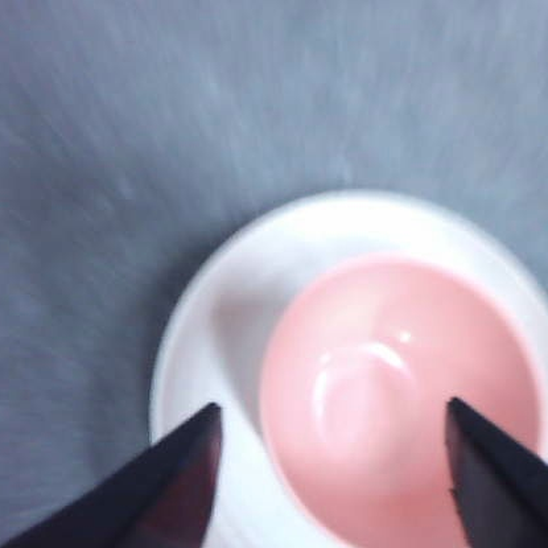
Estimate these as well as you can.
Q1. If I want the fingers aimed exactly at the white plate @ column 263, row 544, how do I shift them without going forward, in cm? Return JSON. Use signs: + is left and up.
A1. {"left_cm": 3.1, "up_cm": -12.2}

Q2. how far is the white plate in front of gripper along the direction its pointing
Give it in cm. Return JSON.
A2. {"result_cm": 9.0}

